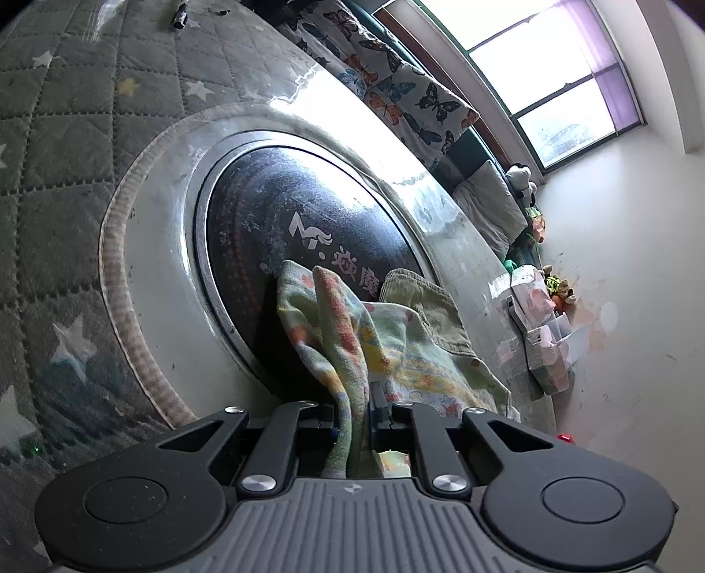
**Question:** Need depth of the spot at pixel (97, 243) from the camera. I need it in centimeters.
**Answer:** 11.3 cm.

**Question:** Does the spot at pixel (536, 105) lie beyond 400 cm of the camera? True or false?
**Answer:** False.

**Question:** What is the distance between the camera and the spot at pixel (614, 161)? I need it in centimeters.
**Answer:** 205.8 cm.

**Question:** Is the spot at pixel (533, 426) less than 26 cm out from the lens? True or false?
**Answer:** False.

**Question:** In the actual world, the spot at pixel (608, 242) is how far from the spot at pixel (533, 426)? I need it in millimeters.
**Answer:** 2248 mm.

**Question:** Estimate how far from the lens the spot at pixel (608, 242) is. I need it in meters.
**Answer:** 1.882 m.

